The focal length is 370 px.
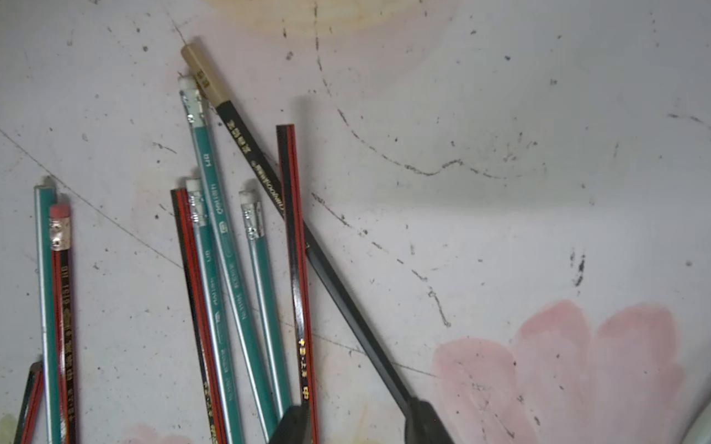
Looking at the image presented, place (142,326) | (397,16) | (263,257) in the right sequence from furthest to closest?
(142,326) > (263,257) > (397,16)

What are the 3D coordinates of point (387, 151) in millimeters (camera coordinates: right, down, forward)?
(13, -27, 152)

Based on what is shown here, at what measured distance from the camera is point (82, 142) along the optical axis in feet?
0.54

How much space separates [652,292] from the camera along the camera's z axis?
0.15m

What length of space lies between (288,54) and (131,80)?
70 millimetres

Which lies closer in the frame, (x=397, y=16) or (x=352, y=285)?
(x=397, y=16)

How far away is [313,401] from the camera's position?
17.2 cm

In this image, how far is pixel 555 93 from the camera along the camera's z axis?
0.14 m

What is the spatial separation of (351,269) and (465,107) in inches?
3.10

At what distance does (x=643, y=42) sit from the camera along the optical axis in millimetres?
134

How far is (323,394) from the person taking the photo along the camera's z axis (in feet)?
0.59

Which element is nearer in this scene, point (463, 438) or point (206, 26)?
point (206, 26)

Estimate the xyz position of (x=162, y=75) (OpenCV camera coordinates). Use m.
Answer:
(-0.081, -0.058, 0.155)

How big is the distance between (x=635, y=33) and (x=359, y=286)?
139 millimetres

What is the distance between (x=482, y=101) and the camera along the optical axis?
144 mm

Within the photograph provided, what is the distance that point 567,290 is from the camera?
15.7 centimetres

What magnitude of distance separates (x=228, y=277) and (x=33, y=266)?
0.10 m

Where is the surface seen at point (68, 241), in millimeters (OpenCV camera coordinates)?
(-134, 8, 173)

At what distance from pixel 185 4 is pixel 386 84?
0.09 meters

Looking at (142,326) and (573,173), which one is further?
(142,326)

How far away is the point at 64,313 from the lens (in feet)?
0.58

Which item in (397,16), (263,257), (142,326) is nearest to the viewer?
(397,16)

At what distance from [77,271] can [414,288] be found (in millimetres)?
161
